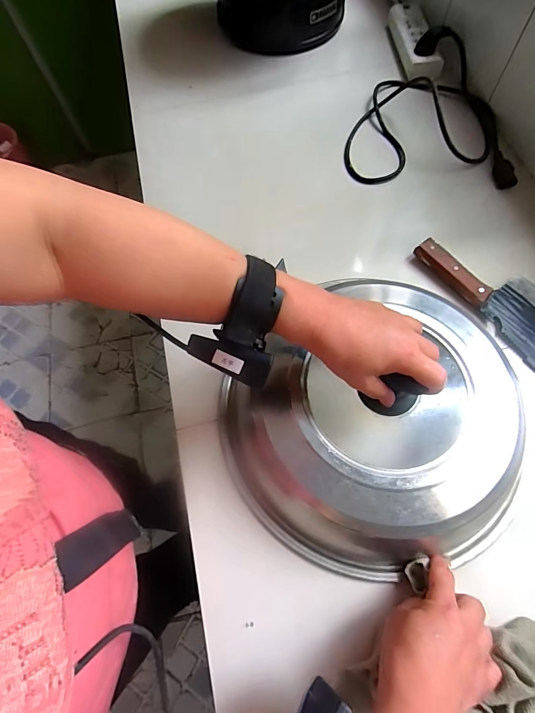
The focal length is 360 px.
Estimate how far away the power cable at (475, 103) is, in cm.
60.9
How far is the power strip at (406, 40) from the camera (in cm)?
69.8
